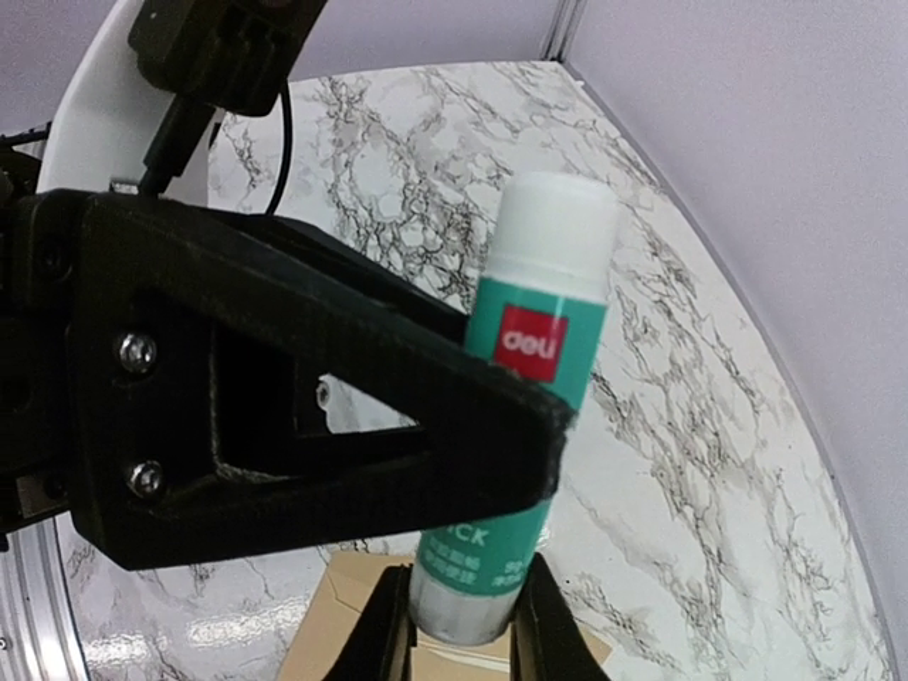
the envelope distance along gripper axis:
14.5 cm
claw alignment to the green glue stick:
right 1.1 cm, up 6.3 cm
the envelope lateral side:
left
